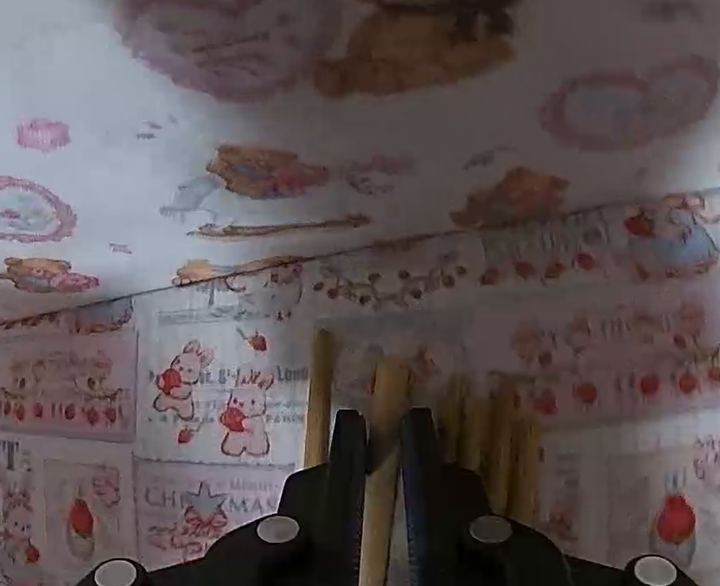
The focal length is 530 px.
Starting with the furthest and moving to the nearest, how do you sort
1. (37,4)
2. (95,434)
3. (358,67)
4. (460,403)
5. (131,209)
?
(95,434) → (460,403) → (131,209) → (358,67) → (37,4)

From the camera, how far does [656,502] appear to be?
10.5 cm

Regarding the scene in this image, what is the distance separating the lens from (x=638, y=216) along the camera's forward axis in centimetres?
12.3

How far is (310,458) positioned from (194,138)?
81 mm

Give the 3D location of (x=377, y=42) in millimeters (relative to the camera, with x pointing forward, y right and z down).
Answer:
(65, 2, -33)

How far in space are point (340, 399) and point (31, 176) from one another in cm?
8.8

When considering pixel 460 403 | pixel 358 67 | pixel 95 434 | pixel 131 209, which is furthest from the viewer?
pixel 95 434

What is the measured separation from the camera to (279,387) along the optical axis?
0.445ft

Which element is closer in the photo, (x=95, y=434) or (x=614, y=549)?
(x=614, y=549)

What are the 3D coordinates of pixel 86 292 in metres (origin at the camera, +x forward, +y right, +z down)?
(0.146, -0.083, 0.000)

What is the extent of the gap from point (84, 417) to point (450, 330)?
0.12 m

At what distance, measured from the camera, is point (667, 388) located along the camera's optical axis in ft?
0.36

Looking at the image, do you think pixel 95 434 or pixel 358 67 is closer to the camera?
pixel 358 67

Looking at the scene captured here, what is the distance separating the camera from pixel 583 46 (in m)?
0.07

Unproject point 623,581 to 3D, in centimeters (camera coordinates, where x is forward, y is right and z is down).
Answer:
(6.7, 4.1, 4.6)

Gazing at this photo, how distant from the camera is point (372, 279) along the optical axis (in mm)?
137

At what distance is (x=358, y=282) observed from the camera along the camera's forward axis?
137 mm

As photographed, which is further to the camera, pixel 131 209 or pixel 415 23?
pixel 131 209

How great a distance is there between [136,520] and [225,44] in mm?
133

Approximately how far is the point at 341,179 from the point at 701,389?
0.10m

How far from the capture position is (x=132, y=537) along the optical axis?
0.14 metres

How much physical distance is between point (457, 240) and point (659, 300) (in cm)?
5.4

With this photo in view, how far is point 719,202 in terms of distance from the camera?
0.385ft
